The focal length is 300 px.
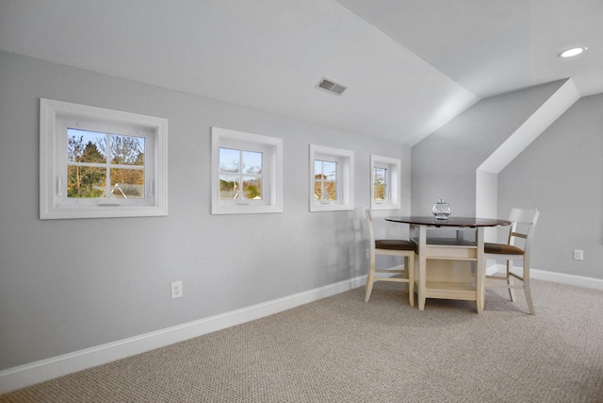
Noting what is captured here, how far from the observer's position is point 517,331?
8.02ft

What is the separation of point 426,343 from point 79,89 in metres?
2.93

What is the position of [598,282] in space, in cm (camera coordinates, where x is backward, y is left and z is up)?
(-355, -349, -95)

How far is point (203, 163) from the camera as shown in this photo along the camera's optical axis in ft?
7.93

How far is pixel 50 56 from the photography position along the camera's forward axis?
178cm

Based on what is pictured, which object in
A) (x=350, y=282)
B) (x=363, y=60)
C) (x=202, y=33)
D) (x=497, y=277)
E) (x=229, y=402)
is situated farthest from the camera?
(x=350, y=282)

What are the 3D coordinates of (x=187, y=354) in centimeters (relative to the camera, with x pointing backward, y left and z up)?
(-211, 79, -106)

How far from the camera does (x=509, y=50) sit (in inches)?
102

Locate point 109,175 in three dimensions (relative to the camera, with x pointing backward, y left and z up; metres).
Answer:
(-2.13, 1.35, 0.19)

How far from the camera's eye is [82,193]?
80.1 inches

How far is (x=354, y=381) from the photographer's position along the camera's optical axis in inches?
70.0

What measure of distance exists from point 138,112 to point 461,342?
2876 mm

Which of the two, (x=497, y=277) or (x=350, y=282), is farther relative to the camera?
(x=350, y=282)

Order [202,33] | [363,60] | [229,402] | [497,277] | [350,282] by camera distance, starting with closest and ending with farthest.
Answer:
[229,402], [202,33], [363,60], [497,277], [350,282]

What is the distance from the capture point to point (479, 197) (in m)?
3.80

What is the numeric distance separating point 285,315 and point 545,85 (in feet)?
11.9

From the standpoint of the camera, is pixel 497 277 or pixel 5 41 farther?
pixel 497 277

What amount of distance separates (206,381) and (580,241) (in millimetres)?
4422

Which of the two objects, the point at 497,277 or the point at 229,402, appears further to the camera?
the point at 497,277

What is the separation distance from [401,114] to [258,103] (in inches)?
70.1

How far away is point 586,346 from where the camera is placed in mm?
2195

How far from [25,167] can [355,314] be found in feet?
8.72

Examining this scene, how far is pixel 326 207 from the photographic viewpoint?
3.34 m
